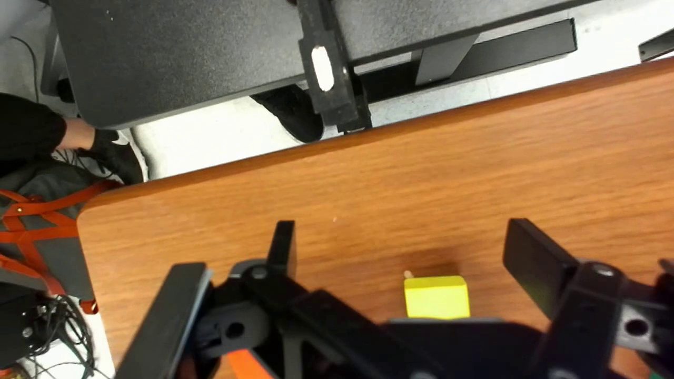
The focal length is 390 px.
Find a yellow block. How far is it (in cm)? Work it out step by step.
Position in the image: (436, 293)
Opposite edges: (405, 299), (468, 296)
Size in pixels = sqrt((468 - 405)^2 + (299 - 296)^2) = 63 px
Actual size: about 2.9 cm
Distance from the camera = focal length * actual size / size in pixels = 390 * 2.9 / 63 = 18.0 cm
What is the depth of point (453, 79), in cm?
86.1
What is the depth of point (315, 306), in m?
0.090
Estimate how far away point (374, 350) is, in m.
0.075
